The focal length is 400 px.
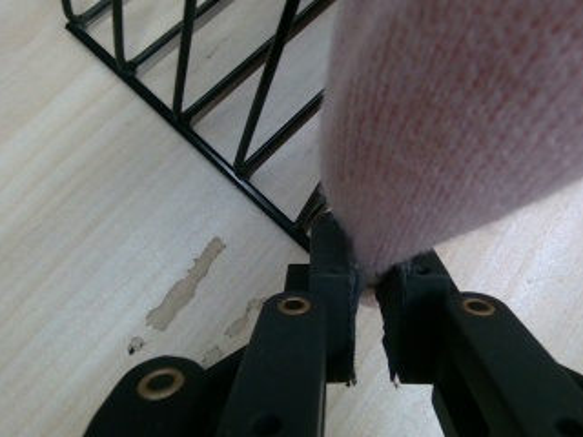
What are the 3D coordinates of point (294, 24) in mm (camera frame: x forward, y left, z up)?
(173, -1, 85)

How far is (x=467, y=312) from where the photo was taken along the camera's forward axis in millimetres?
68

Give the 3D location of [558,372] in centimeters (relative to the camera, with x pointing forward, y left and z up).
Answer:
(5.2, -3.7, -2.2)

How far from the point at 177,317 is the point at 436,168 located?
0.375 feet

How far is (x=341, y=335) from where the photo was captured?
7.9 centimetres

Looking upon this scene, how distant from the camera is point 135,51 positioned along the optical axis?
0.560ft

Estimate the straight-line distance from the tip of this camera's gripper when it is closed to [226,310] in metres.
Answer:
0.062

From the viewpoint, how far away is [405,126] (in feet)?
0.201

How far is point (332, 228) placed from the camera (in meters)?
0.095

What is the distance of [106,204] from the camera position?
155mm

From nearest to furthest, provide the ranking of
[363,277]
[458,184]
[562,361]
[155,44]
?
1. [458,184]
2. [363,277]
3. [562,361]
4. [155,44]

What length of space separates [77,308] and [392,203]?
0.126 m

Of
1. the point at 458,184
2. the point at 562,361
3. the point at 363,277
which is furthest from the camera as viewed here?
the point at 562,361

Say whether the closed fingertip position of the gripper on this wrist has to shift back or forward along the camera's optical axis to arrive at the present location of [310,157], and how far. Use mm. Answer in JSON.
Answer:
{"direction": "forward", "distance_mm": 48}

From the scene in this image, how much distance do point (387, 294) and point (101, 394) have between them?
0.110m

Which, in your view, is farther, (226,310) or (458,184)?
(226,310)

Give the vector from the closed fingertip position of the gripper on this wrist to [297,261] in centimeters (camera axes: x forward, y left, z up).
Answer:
(3.8, 1.7, -1.0)

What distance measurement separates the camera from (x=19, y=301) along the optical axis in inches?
5.79

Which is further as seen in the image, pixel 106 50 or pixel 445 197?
pixel 106 50

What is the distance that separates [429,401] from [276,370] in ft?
0.345

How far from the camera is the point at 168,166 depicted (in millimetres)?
158

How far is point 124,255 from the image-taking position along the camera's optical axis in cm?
15.0

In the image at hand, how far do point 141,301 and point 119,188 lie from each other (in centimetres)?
4.4

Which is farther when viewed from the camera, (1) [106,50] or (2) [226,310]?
(1) [106,50]

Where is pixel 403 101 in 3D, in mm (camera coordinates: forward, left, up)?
(59, -17, 18)

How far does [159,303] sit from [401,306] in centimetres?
9.9

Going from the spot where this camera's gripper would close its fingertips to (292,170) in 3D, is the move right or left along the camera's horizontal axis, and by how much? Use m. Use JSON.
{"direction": "left", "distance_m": 0.020}
